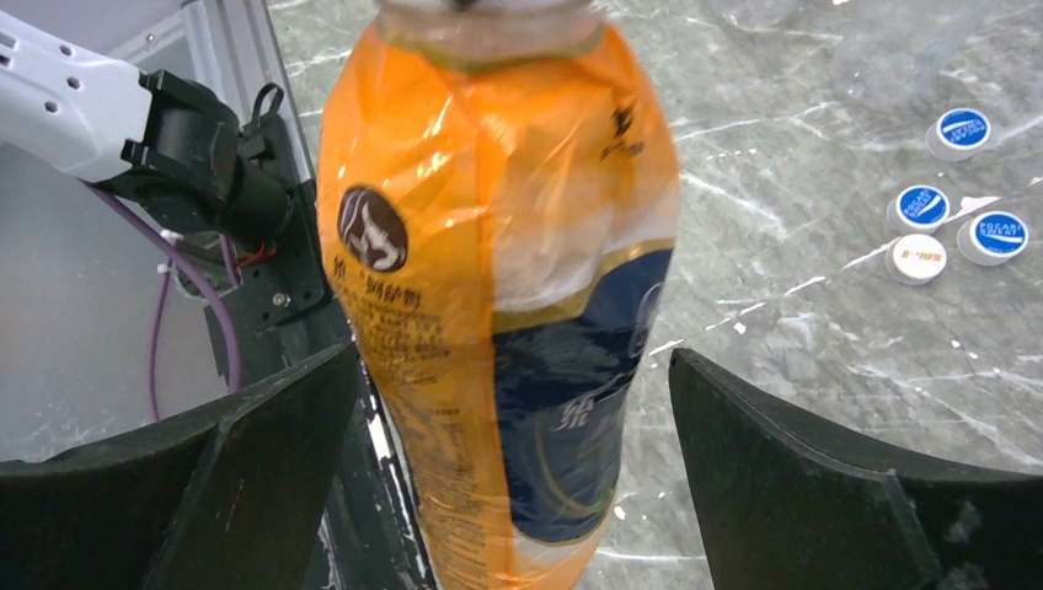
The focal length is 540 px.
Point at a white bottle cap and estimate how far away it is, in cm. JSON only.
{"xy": [994, 234], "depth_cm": 31.3}
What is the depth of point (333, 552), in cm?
37.7
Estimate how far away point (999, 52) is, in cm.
35.3
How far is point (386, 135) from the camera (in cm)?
7.1
